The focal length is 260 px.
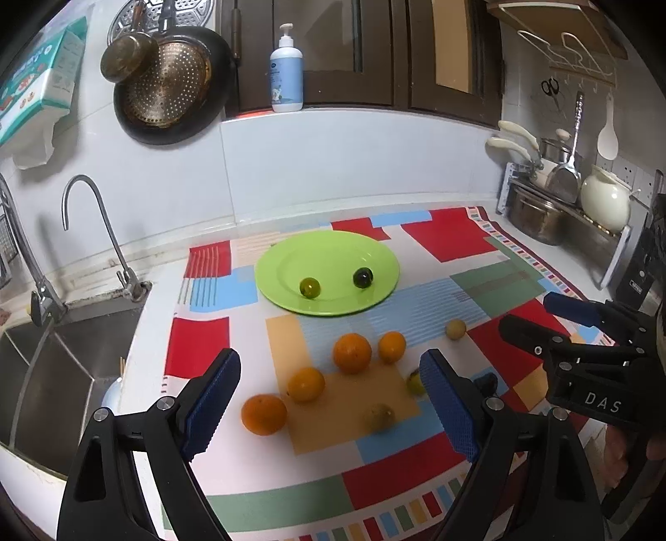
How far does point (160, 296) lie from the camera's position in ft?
1.205

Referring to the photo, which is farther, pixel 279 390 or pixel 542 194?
pixel 542 194

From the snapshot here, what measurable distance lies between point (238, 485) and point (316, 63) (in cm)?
67.4

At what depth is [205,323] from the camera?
317 mm

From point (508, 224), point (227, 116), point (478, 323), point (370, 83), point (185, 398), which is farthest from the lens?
point (508, 224)

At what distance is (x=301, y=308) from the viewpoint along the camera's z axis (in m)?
0.312

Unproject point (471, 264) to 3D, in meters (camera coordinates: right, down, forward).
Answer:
(0.259, -0.033, 0.417)

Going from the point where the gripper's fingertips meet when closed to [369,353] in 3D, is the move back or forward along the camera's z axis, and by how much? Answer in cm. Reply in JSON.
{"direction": "forward", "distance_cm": 11.9}

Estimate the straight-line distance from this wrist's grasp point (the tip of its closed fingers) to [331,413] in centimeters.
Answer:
12.9

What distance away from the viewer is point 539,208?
0.458m

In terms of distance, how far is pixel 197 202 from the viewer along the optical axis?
1.382 feet

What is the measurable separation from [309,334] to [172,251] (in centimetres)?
34.7

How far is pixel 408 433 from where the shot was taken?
200 mm

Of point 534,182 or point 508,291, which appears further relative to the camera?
point 534,182

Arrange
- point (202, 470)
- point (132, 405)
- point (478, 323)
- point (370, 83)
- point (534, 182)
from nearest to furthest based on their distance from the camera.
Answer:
point (202, 470)
point (132, 405)
point (478, 323)
point (370, 83)
point (534, 182)

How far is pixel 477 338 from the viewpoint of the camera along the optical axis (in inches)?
11.19

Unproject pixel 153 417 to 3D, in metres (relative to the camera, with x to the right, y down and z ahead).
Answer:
(-0.055, 0.042, 0.058)

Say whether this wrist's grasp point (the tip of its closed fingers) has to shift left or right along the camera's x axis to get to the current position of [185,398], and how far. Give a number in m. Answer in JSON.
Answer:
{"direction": "left", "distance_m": 0.049}

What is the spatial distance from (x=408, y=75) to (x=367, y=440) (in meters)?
0.680

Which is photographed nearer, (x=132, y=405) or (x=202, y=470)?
(x=202, y=470)

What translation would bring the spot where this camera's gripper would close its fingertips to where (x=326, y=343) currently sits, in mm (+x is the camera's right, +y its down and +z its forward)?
(-3, 36, 161)

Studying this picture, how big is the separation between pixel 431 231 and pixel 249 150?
1.313ft

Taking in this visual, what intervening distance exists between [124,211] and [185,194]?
14.3 cm

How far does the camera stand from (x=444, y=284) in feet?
1.222

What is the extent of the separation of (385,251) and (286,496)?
370 millimetres

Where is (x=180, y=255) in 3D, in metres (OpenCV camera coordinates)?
(-0.303, -0.054, 0.452)

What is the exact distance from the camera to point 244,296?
1.181 ft
